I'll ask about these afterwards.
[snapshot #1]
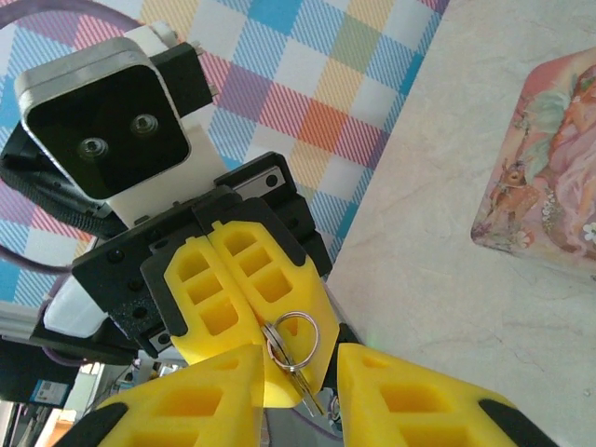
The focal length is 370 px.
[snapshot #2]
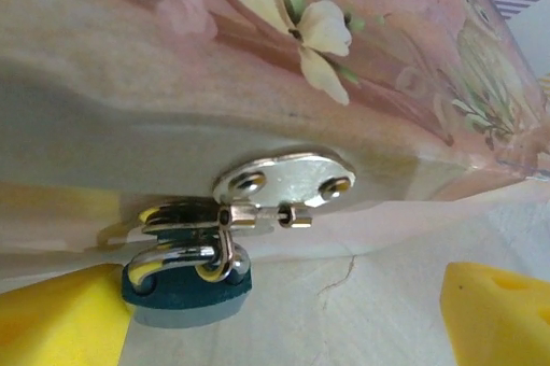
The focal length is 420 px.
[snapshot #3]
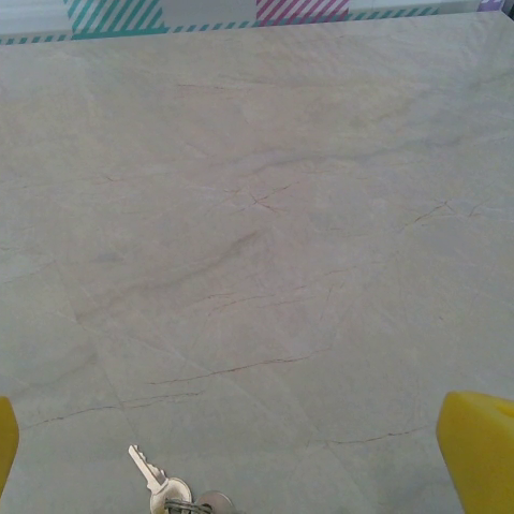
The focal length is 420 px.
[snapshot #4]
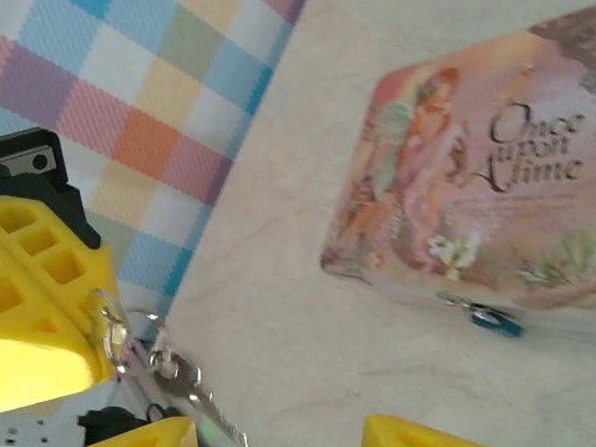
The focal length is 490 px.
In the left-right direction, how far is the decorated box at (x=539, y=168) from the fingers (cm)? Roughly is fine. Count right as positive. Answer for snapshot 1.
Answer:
+20
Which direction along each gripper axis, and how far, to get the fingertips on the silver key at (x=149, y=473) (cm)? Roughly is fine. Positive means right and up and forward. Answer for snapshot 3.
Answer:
-3, -6, +3
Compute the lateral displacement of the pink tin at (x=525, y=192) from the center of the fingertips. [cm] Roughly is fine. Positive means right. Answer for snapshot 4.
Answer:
+14
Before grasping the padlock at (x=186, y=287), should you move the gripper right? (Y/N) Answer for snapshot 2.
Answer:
N.
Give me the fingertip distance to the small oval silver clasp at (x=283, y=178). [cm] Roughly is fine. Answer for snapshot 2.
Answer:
4
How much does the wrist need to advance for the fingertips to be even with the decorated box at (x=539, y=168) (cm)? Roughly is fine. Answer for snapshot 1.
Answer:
23
